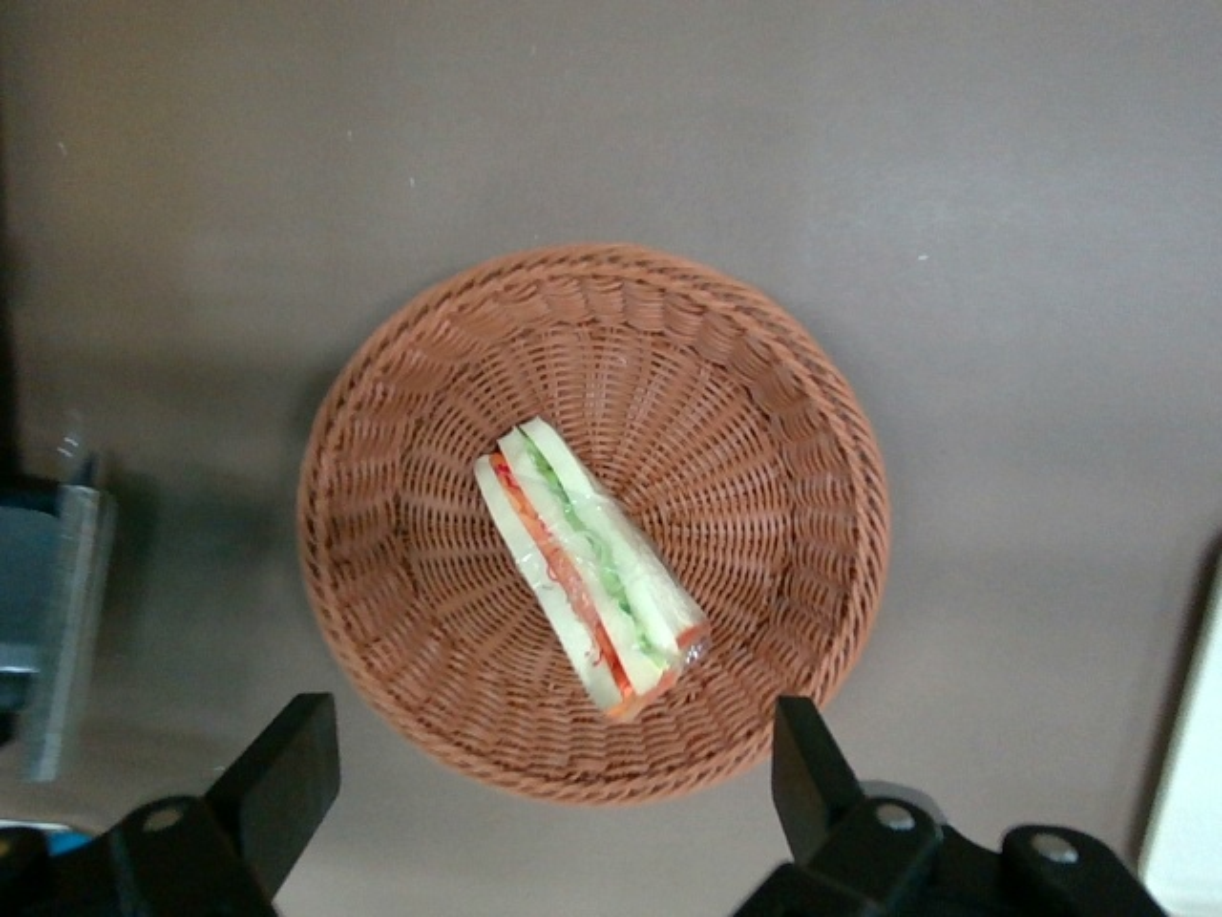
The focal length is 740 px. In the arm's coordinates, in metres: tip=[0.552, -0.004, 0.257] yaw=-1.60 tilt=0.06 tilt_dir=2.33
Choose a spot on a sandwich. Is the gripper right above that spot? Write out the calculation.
Sandwich: pixel (631, 629)
Going straight down, the gripper lands at: (603, 496)
Error right in the image: about 0.013 m
Error up in the image: about -0.046 m
Image right, in the arm's axes = (cos(yaw), sin(yaw)) = (cos(-1.60), sin(-1.60)) = (-0.029, -1.000)
Image up, in the arm's axes = (-sin(yaw), cos(yaw)) = (1.000, -0.029)
Move = error right * image right + error up * image up = 0.013 * (-0.029, -1.000) + (-0.046) * (1.000, -0.029) = (-0.046, -0.012) m
Goal = tip + move = (0.552, -0.004) + (-0.046, -0.012) = (0.506, -0.016) m
Length of the move = sqrt((-0.046)^2 + (-0.012)^2) = 0.048 m
Lined up (within 0.02 m)? 0.048 >= 0.02, so no
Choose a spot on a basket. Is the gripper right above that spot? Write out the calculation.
Basket: pixel (694, 396)
Going straight down, the gripper lands at: (603, 496)
Error right in the image: about 0.046 m
Error up in the image: about 0.041 m
Image right, in the arm's axes = (cos(yaw), sin(yaw)) = (cos(-1.60), sin(-1.60)) = (-0.029, -1.000)
Image up, in the arm's axes = (-sin(yaw), cos(yaw)) = (1.000, -0.029)
Move = error right * image right + error up * image up = 0.046 * (-0.029, -1.000) + 0.041 * (1.000, -0.029) = (0.040, -0.047) m
Goal = tip + move = (0.552, -0.004) + (0.040, -0.047) = (0.592, -0.051) m
Length of the move = sqrt(0.040^2 + (-0.047)^2) = 0.062 m
Lined up (within 0.02 m)? 0.062 >= 0.02, so no
